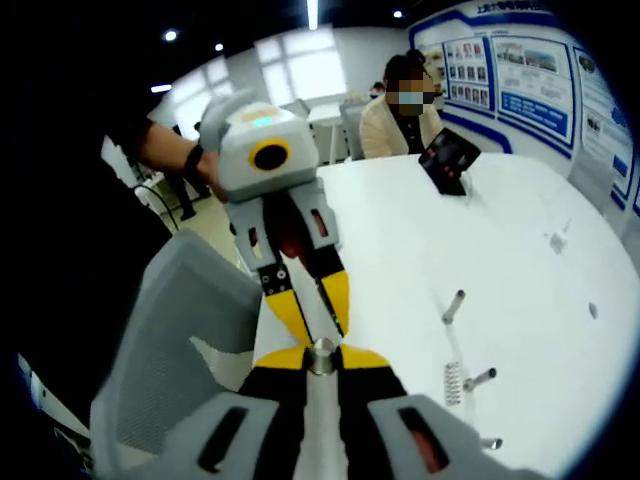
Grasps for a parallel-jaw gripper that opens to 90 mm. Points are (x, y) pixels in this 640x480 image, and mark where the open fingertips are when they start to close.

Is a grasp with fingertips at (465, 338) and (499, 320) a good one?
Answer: No

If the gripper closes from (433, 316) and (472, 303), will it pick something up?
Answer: Yes

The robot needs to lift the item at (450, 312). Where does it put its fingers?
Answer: [[442, 301], [464, 314]]

